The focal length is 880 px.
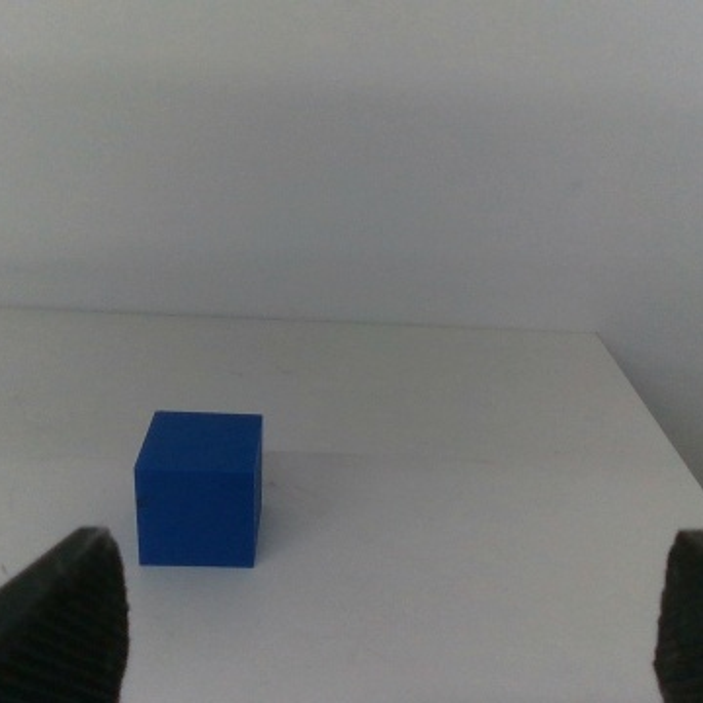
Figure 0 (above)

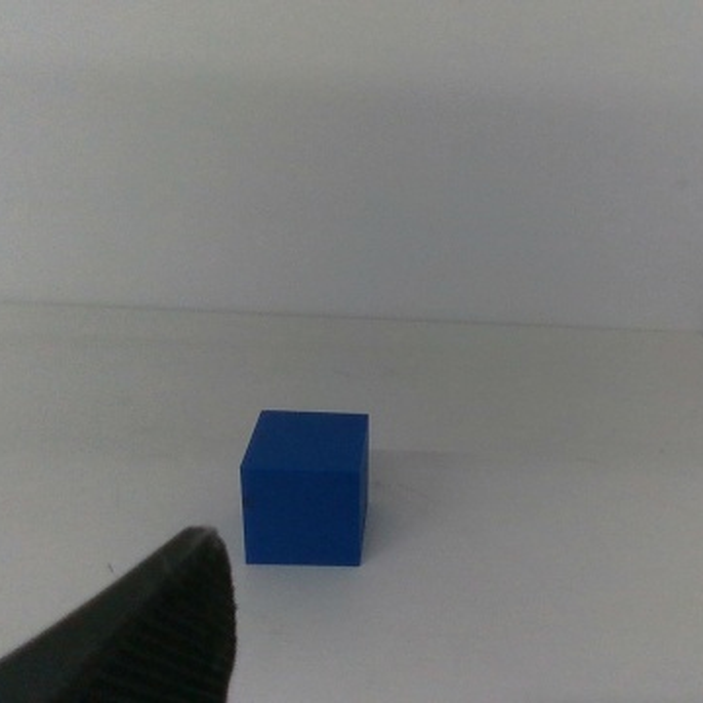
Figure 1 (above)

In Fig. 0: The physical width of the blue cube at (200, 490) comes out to 0.053 metres.
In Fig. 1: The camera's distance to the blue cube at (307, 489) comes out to 0.374 metres.
